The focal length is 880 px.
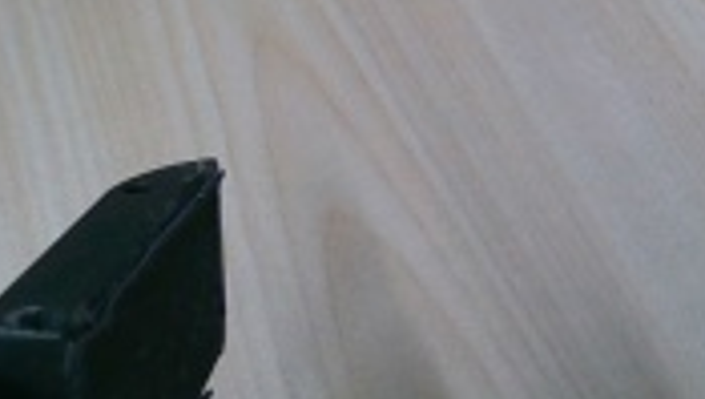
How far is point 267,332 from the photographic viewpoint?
141 mm

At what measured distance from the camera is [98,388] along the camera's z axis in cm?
6.9

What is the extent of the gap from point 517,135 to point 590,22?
0.093ft

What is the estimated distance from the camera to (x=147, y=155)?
0.522ft

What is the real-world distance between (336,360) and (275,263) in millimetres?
20

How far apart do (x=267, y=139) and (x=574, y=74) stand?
5.6 centimetres

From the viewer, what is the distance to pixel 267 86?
0.162m

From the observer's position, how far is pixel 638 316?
0.438ft

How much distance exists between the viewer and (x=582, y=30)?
6.26 inches

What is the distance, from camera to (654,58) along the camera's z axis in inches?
6.07

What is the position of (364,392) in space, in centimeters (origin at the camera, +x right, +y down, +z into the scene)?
(0.2, 2.9, 13.4)

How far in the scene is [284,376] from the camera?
0.137m

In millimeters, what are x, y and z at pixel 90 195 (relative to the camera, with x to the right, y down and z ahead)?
(-45, -1, 157)

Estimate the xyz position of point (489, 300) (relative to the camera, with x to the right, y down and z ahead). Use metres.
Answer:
(0.022, 0.016, 0.138)

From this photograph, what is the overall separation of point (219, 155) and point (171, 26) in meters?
0.032

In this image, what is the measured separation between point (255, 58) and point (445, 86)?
3.6cm

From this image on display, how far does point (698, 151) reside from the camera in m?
0.145
